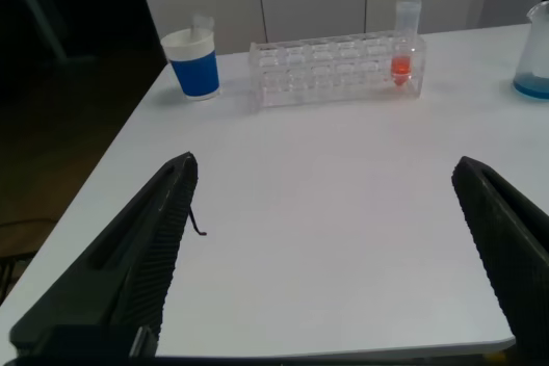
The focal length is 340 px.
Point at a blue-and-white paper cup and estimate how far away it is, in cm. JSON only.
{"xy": [187, 45], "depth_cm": 47.2}
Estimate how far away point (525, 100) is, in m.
0.445
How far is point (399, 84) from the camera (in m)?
0.478
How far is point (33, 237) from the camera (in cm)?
144.0
